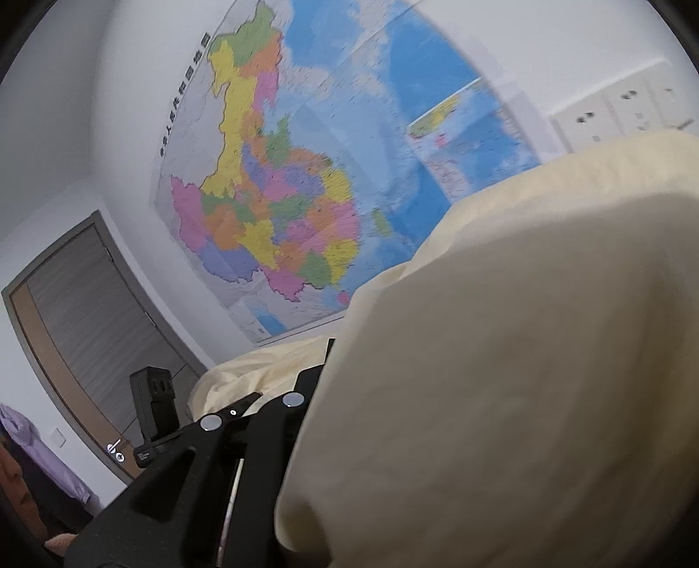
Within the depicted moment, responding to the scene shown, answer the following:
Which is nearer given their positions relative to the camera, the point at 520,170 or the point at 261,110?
the point at 520,170

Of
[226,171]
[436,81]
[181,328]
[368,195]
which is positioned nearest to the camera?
[436,81]

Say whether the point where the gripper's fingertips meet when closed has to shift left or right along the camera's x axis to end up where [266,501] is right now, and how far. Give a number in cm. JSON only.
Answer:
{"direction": "left", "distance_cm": 1.9}

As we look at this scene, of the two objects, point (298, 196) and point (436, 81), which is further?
point (298, 196)

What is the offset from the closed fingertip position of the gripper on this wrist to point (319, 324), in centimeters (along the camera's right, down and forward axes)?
(-7.8, 5.8, 49.8)

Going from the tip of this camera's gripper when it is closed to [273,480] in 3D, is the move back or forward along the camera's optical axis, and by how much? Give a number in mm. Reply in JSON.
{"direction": "back", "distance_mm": 83}

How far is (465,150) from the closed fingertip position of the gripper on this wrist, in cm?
28.3

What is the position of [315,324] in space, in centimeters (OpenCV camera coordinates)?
(-8.8, 9.5, 63.6)

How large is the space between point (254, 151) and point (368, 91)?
229mm

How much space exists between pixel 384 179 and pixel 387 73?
0.147 m

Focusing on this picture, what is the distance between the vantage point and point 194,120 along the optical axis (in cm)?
40.9

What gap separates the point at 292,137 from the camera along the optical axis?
0.358m

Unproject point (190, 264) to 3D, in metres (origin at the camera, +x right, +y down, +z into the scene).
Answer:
(-0.531, -0.068, 0.771)

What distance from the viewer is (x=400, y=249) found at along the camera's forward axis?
410mm

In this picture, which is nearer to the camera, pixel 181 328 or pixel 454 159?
pixel 454 159

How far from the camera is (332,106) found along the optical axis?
0.304 metres

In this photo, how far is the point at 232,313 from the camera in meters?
0.825

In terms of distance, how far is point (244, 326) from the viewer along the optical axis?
33.09 inches

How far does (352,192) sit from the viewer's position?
38.0cm

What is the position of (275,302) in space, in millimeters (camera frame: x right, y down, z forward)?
(-192, 43, 655)

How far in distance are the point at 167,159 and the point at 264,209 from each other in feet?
1.183

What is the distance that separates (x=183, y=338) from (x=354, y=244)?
1.361 m

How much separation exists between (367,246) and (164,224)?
28.29 inches

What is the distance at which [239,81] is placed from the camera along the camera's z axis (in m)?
0.321

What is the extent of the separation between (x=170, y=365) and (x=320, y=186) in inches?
55.13

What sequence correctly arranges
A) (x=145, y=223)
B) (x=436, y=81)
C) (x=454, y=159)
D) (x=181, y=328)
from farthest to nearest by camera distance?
1. (x=181, y=328)
2. (x=145, y=223)
3. (x=454, y=159)
4. (x=436, y=81)

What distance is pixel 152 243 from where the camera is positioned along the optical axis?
2.815 ft
